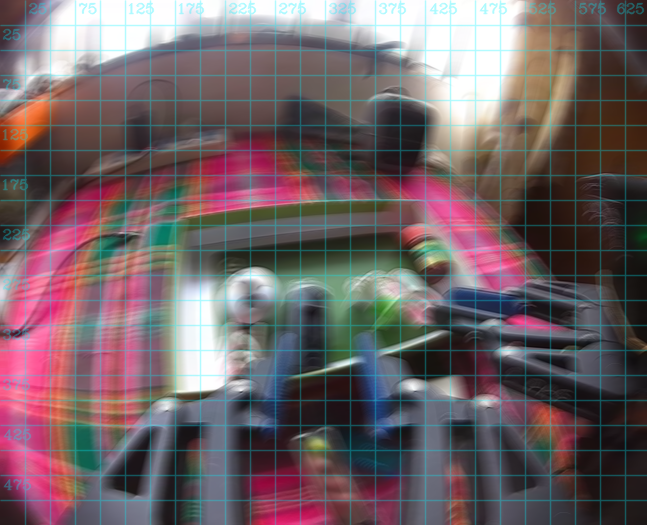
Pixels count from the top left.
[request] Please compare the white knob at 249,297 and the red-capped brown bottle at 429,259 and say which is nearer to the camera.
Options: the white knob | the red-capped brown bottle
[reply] the white knob
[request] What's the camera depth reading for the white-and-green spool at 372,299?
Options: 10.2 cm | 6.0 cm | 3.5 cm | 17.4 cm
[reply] 17.4 cm
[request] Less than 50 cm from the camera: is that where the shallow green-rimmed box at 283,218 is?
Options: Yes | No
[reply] Yes
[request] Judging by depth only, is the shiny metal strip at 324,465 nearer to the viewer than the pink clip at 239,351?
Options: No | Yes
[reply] Yes
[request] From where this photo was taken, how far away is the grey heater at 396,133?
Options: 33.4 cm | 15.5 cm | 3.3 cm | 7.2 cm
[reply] 33.4 cm
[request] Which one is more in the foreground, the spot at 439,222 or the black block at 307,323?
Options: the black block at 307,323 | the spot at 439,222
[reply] the black block at 307,323
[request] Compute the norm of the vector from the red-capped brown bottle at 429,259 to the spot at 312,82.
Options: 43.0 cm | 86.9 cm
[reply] 43.0 cm
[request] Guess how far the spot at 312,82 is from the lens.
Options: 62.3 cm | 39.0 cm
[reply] 39.0 cm
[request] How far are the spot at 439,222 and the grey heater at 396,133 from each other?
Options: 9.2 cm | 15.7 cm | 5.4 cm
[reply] 15.7 cm
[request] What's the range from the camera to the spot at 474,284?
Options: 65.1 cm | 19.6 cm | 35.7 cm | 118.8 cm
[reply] 19.6 cm
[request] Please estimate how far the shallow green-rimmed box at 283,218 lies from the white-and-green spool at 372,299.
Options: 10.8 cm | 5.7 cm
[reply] 10.8 cm
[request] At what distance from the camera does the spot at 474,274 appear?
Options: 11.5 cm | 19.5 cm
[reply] 19.5 cm
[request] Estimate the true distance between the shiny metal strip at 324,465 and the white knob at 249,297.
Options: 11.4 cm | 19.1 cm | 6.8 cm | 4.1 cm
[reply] 11.4 cm
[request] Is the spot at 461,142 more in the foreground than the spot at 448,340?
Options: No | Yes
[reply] No
